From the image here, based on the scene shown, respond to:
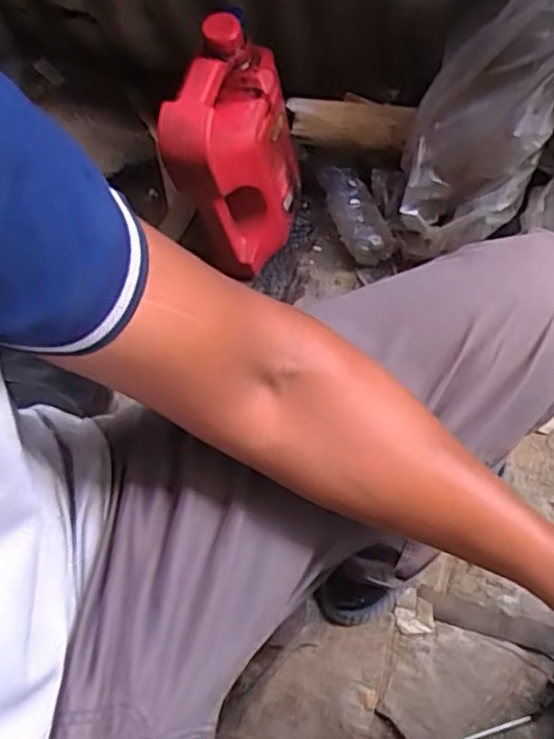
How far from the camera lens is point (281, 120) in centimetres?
86.6

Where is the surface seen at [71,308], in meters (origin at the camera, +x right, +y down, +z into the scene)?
(-0.080, -0.025, 0.297)

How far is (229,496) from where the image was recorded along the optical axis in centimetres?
45.2

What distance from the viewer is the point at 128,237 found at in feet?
1.028

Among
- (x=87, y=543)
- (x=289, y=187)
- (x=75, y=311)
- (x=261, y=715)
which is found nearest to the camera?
(x=75, y=311)

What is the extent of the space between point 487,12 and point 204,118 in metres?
0.374

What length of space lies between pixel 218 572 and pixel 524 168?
0.606m

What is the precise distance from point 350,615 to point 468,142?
0.575m

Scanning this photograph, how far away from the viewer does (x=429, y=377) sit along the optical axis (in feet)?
1.474

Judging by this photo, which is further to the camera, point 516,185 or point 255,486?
point 516,185

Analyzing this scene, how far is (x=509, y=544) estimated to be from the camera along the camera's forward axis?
0.404m

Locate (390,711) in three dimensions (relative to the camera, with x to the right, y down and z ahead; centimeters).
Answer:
(13.2, 38.6, 78.7)

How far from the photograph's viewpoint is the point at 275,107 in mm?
844

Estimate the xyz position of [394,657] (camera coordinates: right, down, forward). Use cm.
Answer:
(14.0, 33.4, 80.7)

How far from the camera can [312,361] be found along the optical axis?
392mm

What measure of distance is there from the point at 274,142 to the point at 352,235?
0.182 metres

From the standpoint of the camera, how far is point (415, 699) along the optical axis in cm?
78.7

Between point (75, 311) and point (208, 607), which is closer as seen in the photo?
point (75, 311)

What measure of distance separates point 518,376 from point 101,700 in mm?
310

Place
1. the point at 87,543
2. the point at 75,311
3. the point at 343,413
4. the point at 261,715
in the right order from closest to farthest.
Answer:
the point at 75,311 < the point at 343,413 < the point at 87,543 < the point at 261,715

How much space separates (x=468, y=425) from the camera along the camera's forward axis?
0.465 m

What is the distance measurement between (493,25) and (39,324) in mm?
720

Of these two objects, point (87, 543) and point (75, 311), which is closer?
point (75, 311)
